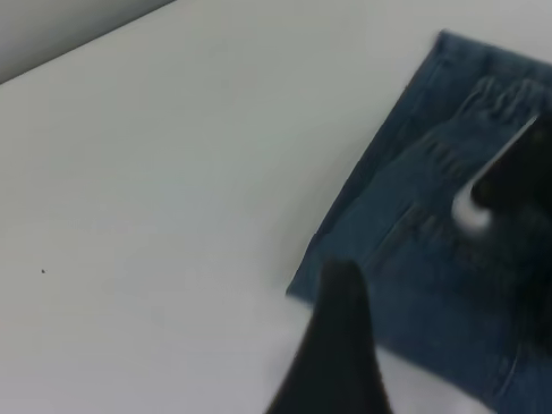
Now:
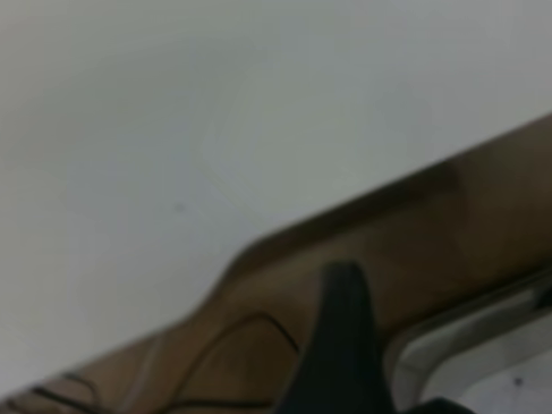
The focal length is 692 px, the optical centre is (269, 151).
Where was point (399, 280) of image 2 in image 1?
out of view
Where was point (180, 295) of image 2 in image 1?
out of view
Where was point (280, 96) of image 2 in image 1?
out of view
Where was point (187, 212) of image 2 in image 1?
out of view
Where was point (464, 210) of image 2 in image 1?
out of view
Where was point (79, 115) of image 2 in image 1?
out of view
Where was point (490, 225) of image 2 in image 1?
out of view
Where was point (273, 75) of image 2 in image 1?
out of view
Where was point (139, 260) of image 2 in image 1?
out of view
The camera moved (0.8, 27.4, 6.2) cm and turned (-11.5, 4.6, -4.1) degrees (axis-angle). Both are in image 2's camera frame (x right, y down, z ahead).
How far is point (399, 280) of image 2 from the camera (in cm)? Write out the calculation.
Match in image 1: out of view, so can't triangulate
Depth ≈ 119.4 cm
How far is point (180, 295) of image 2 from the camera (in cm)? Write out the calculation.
Match in image 1: out of view, so can't triangulate
Depth ≈ 38.7 cm
